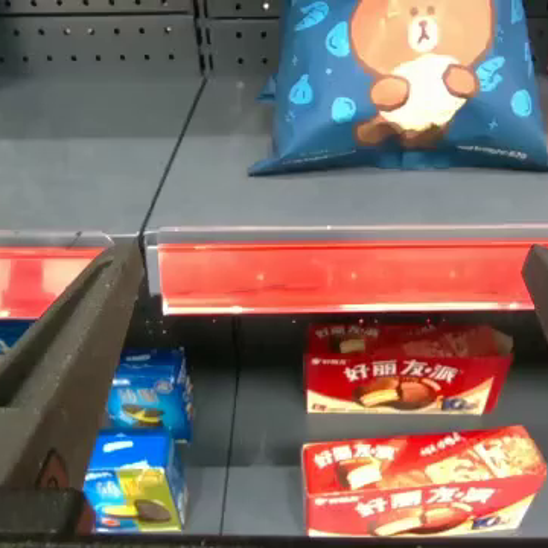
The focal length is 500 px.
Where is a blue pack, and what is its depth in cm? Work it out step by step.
Location: (405, 82)
Endpoints: (275, 87), (537, 84)
Apparent size = √((537 - 275)² + (87 - 84)²) = 262 px
Real size ≈ 16.9 cm
Depth = focal length · real size / apparent size = 500 · 16.9 / 262 = 32.3 cm
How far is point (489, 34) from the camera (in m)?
0.30
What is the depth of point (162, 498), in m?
0.52
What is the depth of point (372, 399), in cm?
66.7
